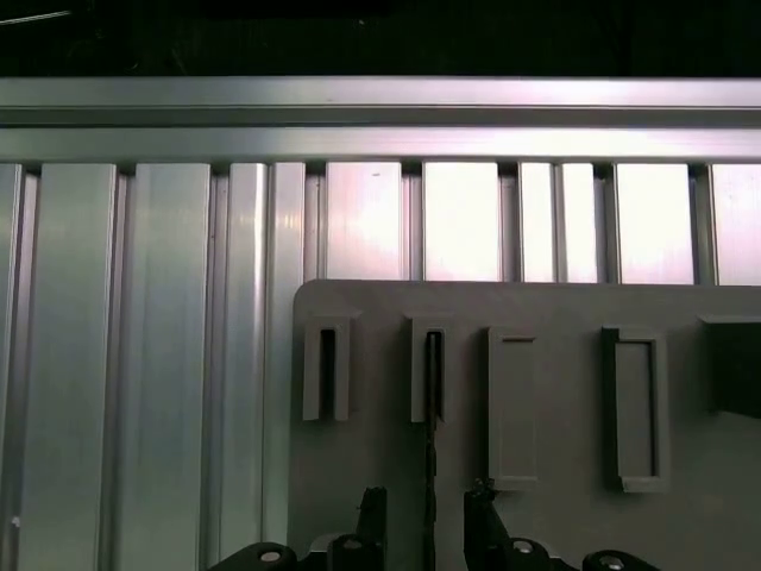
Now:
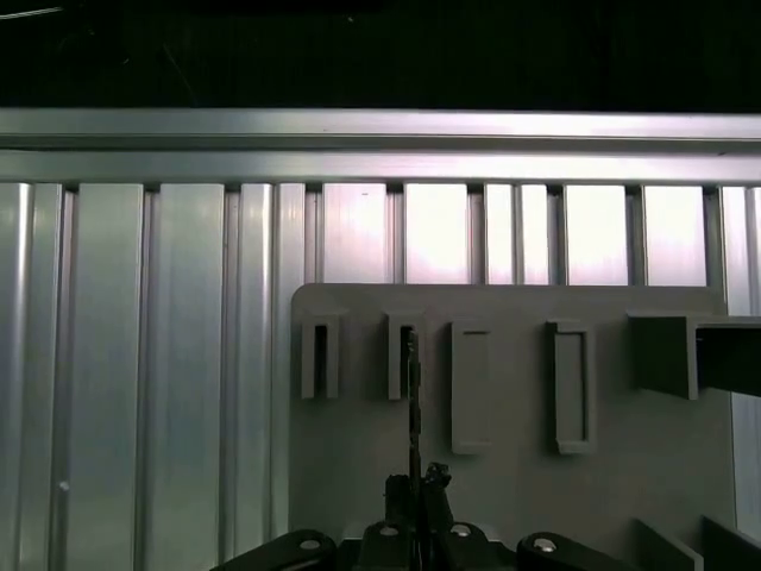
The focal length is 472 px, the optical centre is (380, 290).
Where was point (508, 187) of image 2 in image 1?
[547, 166]
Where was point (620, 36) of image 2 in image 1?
[641, 36]
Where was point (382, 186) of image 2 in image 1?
[396, 165]
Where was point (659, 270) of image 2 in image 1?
[732, 267]
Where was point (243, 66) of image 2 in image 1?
[252, 70]
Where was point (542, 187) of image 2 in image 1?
[588, 166]
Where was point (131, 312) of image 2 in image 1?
[99, 314]
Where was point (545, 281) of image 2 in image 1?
[593, 279]
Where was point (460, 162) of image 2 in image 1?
[490, 137]
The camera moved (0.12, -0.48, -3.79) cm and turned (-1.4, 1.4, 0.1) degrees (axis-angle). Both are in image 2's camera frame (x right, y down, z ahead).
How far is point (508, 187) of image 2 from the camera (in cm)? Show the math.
Same point in image 1: (547, 166)
Lens distortion: small
Corrected for the turn = (547, 166) rotated by (1.4, -1.4, -0.1) degrees = (535, 154)
Parallax in y = 154 - 187 = -33 px
Pixels from centre = 154 - 290 = -136 px
Depth = (focal length * move down - pixels from centre * move ahead) / parallax = (472 * (-0.48) - (-136) * (-3.79)) / (-33) = (-226.56 - 515.44) / (-33) = -742 / (-33) = 22.5 cm
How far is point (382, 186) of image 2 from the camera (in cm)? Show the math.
Same point in image 1: (396, 165)
Lens distortion: small
Corrected for the turn = (396, 165) rotated by (1.4, -1.4, -0.1) degrees = (384, 153)
Parallax in y = 153 - 186 = -33 px
Pixels from centre = 153 - 290 = -137 px
Depth = (focal length * move down - pixels from centre * move ahead) / parallax = (472 * (-0.48) - (-137) * (-3.79)) / (-33) = (-226.56 - 519.23) / (-33) = -745.79 / (-33) = 22.6 cm
